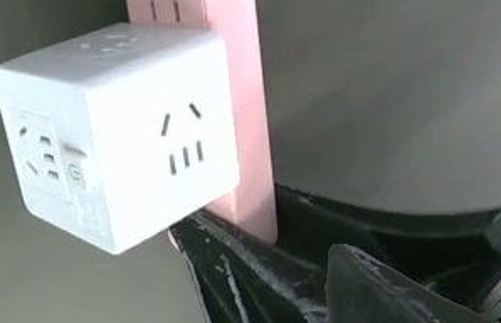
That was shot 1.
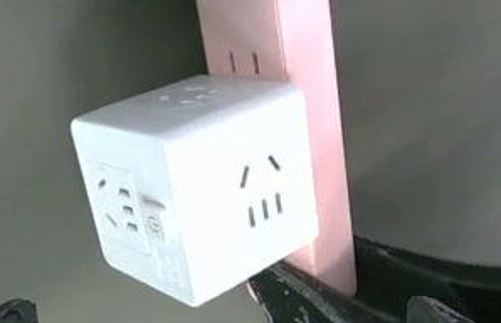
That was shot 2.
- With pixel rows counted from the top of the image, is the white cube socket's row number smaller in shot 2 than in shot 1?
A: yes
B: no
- B
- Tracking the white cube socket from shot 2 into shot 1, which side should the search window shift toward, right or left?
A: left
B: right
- A
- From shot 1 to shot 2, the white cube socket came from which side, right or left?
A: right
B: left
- B
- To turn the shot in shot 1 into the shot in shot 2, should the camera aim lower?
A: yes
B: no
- B
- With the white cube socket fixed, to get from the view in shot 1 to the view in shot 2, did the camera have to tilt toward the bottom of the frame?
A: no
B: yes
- A
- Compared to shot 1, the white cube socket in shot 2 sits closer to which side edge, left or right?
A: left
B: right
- B
